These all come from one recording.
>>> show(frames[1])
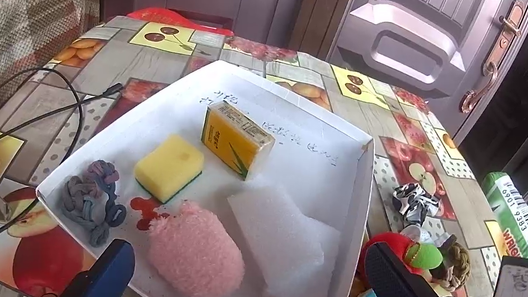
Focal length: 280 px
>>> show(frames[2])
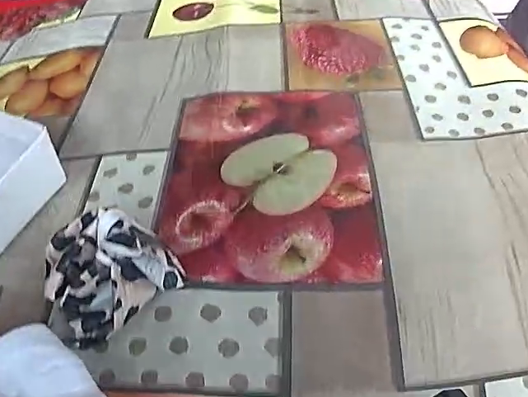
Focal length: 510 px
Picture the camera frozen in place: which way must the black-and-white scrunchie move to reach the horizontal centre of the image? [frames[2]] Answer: Right
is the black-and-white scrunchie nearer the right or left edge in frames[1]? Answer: Right
